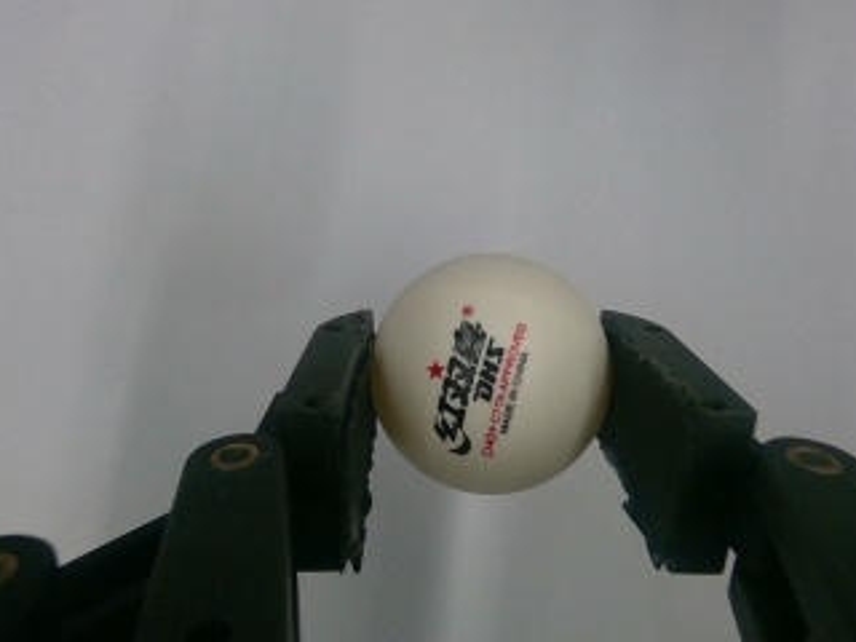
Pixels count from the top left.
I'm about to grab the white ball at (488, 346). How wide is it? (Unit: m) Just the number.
0.03
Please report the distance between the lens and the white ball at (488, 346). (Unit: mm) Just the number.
72
